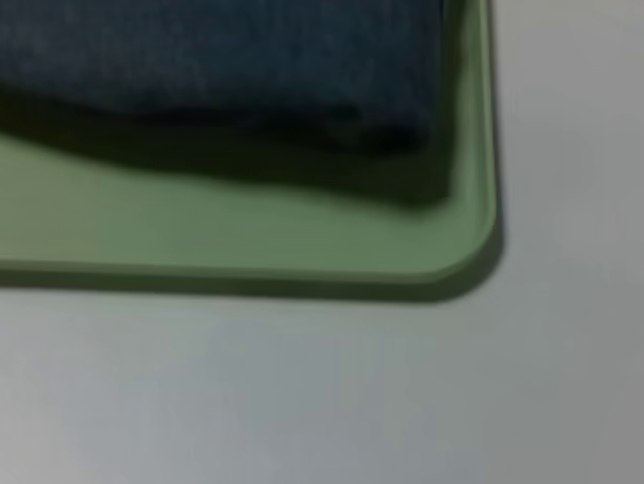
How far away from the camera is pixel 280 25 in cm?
35.2

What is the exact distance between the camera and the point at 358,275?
1.138 ft

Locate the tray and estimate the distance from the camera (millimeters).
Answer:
(146, 231), 359 millimeters

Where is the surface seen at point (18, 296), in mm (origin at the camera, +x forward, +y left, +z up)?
(349, 99, -18)

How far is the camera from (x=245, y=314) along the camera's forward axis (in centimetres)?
34.6

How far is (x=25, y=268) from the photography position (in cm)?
34.7

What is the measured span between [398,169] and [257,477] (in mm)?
119

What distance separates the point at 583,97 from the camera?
0.393 metres

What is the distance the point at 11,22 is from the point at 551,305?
19.9 centimetres

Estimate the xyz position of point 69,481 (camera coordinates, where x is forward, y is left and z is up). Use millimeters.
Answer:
(317, 75, -71)

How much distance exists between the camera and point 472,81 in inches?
15.49

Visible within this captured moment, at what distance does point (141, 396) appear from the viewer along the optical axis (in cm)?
33.2

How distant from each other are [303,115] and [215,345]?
7.9cm

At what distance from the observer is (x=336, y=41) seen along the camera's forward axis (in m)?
0.350

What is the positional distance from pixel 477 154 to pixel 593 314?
0.070 m
